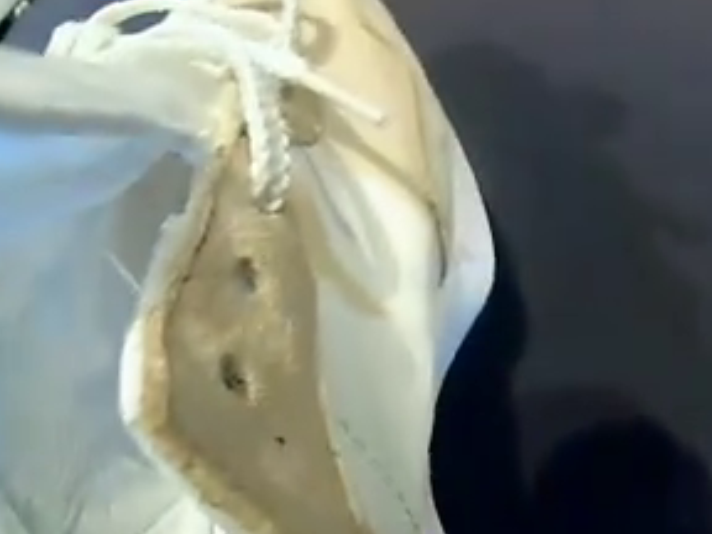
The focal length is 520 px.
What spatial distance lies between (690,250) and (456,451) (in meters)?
0.128

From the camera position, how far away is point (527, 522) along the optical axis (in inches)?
6.70

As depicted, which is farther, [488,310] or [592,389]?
[488,310]

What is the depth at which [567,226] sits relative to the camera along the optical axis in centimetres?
20.6

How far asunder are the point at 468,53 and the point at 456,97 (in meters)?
0.032

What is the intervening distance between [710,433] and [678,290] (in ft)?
0.191

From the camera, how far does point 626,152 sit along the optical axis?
0.208 meters

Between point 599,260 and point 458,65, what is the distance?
5.06 inches

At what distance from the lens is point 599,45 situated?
232 millimetres

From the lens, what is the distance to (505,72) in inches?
9.67

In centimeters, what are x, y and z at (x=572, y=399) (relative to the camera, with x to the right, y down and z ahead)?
(8.2, 4.9, 18.1)

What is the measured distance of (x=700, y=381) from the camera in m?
0.163

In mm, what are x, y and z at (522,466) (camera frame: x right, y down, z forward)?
(63, 74, 179)

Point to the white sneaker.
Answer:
(110, 409)

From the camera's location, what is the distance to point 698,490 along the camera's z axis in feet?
0.490

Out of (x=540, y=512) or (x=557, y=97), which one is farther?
(x=557, y=97)

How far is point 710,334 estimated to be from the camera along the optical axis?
0.168 meters

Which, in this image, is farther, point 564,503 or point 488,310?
point 488,310
